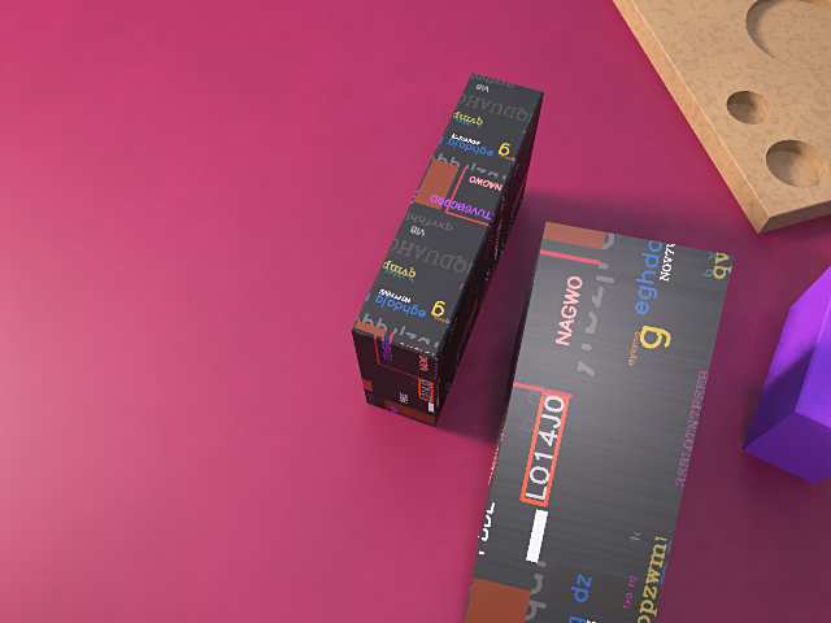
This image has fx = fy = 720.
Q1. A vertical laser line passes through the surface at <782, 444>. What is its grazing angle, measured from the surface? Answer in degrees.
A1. approximately 0°

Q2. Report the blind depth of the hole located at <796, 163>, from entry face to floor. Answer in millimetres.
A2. approximately 8 millimeters

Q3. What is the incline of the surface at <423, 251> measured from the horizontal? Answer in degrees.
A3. approximately 0°

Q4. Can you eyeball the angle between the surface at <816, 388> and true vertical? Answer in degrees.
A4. approximately 90°

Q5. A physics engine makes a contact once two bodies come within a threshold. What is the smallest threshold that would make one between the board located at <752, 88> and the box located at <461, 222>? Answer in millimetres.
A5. approximately 92 millimeters

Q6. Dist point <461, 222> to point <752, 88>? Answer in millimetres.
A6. approximately 188 millimeters

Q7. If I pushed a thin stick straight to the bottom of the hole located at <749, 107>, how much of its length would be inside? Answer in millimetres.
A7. approximately 8 millimeters

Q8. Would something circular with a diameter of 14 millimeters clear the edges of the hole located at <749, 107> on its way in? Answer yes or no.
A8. yes

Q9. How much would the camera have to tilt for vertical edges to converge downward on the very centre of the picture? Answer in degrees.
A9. approximately 27°

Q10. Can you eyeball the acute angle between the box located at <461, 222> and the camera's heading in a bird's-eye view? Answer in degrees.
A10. approximately 22°

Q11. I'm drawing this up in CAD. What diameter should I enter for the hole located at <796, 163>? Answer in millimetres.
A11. approximately 27 millimeters

